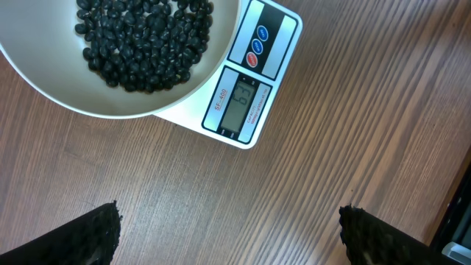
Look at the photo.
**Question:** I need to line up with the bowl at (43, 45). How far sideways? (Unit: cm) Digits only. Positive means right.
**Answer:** -15.0

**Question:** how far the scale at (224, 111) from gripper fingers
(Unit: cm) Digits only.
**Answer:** 16.5

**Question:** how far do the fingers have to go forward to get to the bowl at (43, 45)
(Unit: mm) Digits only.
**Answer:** 124

